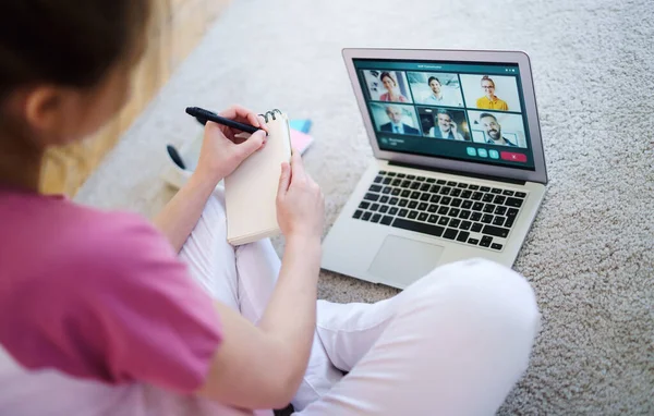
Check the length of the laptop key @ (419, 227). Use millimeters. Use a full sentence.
Judging from the image, the laptop key @ (419, 227) is about 80 mm long.
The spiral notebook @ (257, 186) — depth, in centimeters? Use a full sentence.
In camera coordinates, the spiral notebook @ (257, 186) has a depth of 152.0 cm.
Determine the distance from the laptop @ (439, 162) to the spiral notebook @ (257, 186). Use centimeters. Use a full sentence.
The real-world distance between the laptop @ (439, 162) and the spiral notebook @ (257, 186) is approximately 34.5 cm.
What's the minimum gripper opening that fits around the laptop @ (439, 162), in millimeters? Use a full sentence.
Measured across, the laptop @ (439, 162) comes to 297 mm.
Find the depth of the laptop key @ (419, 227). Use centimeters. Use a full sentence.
Looking through the camera, the laptop key @ (419, 227) is about 165.9 cm away.
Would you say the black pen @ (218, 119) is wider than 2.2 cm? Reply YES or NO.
NO.
